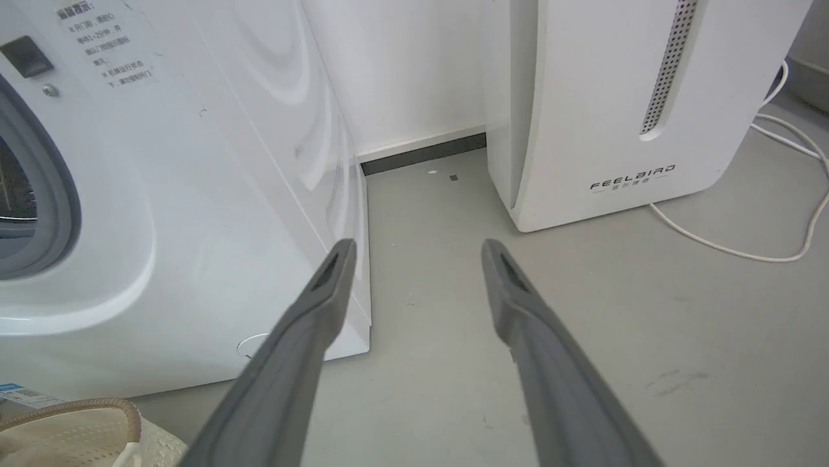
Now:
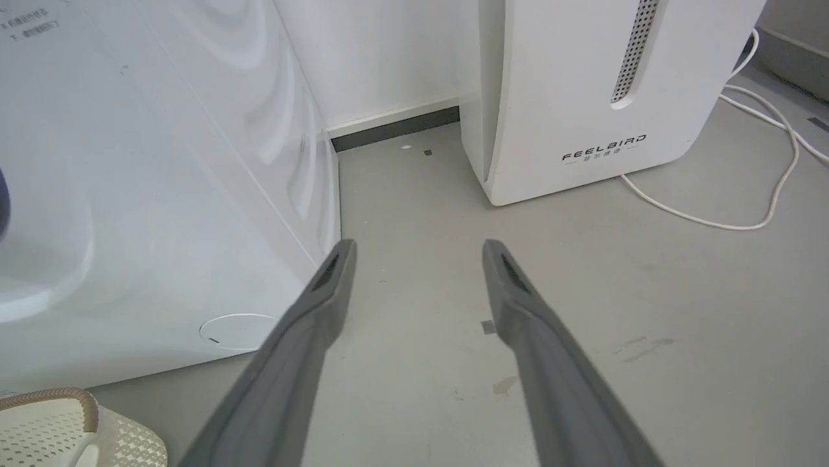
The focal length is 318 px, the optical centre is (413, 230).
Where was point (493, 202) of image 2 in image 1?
[520, 228]
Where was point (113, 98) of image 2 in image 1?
[190, 136]
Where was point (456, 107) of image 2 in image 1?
[483, 134]
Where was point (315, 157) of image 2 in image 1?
[348, 181]
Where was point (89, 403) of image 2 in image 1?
[132, 414]
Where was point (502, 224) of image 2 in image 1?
[527, 249]
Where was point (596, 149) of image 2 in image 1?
[624, 178]
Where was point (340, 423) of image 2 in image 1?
[367, 444]
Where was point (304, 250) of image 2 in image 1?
hidden
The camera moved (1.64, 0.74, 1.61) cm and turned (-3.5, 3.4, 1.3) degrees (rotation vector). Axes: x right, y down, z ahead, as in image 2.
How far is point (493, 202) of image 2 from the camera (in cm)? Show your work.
Match in image 1: (520, 228)
Lens distortion: small
Without the rotation = (520, 228) rotated by (3.5, -3.4, -1.3) degrees = (499, 207)
Shift in x = 499 − 493 = 6 px, too small to triangulate
Depth ≈ 59.1 cm
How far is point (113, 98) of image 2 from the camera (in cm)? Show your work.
Match in image 1: (190, 136)
Lens distortion: too large to triangulate
Depth ≈ 19.1 cm
